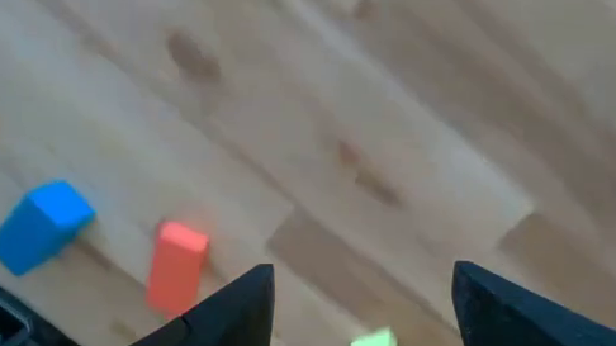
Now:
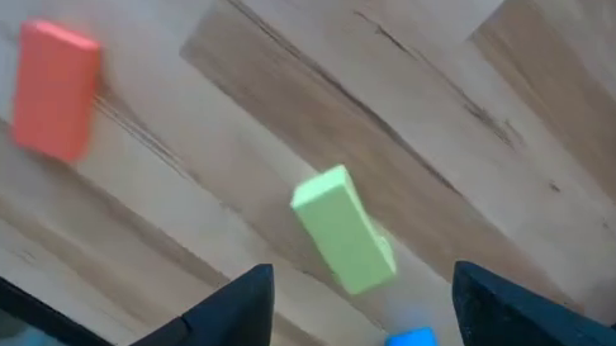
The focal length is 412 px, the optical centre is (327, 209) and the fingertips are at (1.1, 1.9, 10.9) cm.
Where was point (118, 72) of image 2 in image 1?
[220, 256]
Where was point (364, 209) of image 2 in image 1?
out of view
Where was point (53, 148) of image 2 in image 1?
[172, 307]
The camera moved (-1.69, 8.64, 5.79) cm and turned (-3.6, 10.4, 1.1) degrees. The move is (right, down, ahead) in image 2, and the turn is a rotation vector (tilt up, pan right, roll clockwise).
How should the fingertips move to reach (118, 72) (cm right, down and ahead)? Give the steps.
Match in image 1: (220, 256)
Lens distortion: small
With the camera's turn undone = (220, 256) rotated by (3.6, -10.4, -1.1) degrees = (137, 235)
Parallax in y = 235 - 72 = 163 px
Pixels from centre = 235 - 209 = 26 px
Depth = (focal length * move down - pixels from centre * move ahead) / parallax = (412 * 8.64 - 26 * 5.79) / 163 = (3559.68 - 150.54) / 163 = 3409.14 / 163 = 20.9 cm
Right of the camera = (x - centre x) * depth / focal length = (118 - 327) * 20.9 / 412 = -10.6 cm
Down from the camera = (y - centre y) * depth / focal length = (72 - 209) * 20.9 / 412 = -6.9 cm
From the fingertips = (right, down, depth) - fingertips = (-10.6, -6.9, 20.9) - (1.1, 1.9, 10.9) = (-11.7, -8.8, 10.0) cm
Between the fingers? no
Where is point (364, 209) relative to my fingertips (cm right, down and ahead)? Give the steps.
Match in image 1: out of view, so can't triangulate
Estimated depth ≈ 23.6 cm
Right of the camera = (x - centre x) * depth / focal length = (364 - 327) * 23.6 / 412 = 2.1 cm
Down from the camera = (y - centre y) * depth / focal length = (209 - 209) * 23.6 / 412 = 0.0 cm
From the fingertips = (right, down, depth) - fingertips = (2.1, 0.0, 23.6) - (1.1, 1.9, 10.9) = (1.0, -1.9, 12.7) cm
Between the fingers? no
